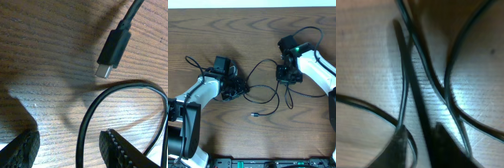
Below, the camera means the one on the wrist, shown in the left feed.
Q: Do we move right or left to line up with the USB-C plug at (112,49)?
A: right
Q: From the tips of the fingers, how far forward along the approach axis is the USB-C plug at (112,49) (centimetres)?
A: 1.0
